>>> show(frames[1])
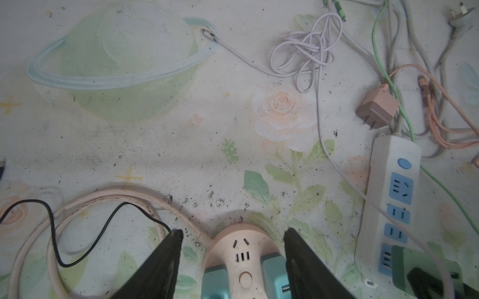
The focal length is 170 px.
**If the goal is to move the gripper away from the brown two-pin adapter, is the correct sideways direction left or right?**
Left.

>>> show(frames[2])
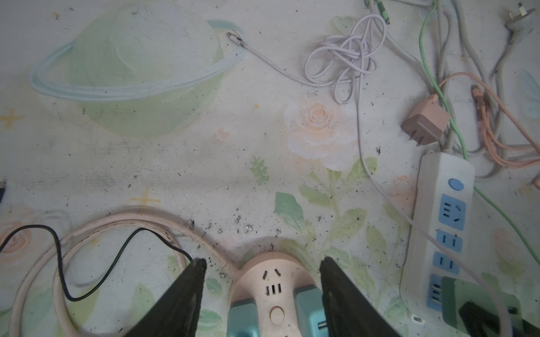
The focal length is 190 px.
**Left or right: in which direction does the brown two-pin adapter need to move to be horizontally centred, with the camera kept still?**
Left.

